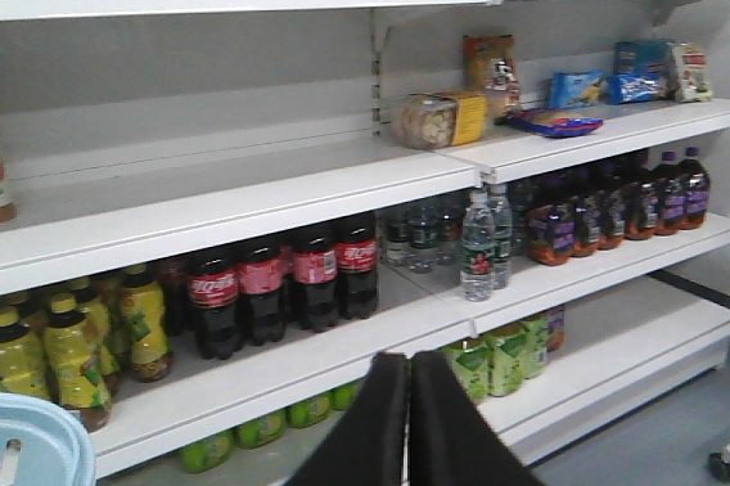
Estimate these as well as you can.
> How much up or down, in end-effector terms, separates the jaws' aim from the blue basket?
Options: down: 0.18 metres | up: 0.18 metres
down: 0.18 metres
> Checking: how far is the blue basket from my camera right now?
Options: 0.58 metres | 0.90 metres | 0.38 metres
0.38 metres
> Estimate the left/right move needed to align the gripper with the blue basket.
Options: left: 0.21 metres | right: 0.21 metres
left: 0.21 metres
